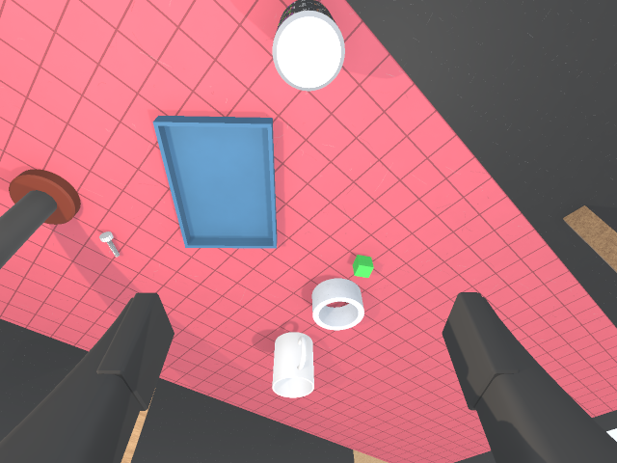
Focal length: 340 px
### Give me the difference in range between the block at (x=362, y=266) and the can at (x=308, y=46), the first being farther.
roughly 303mm

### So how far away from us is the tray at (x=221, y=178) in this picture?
roughly 520mm

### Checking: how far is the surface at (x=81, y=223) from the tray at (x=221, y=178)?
roughly 258mm

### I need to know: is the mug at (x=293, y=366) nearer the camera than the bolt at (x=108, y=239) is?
nope

